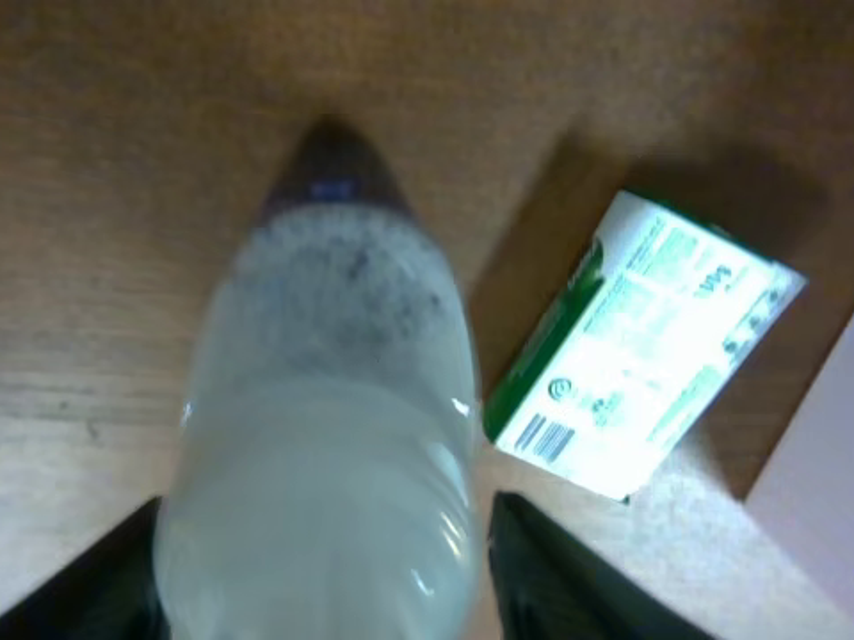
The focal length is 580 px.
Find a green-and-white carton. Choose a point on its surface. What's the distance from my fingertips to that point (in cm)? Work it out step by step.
Where the fingertips would meet: pixel (337, 526), depth ≈ 9.5 cm
Green-and-white carton: pixel (662, 313), depth ≈ 16.4 cm
Ahead = object depth - fingertip depth = 16.4 - 9.5 = 6.9 cm
Right of the fingertips ≈ 9.2 cm
Down from the fingertips ≈ -3.6 cm
Distance = sqrt(ahead^2 + right^2 + down^2) = sqrt(6.9^2 + 9.2^2 + (-3.6)^2) = 12.1 cm
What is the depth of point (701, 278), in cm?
15.9
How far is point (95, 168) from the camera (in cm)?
17.4
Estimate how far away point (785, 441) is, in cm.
20.9
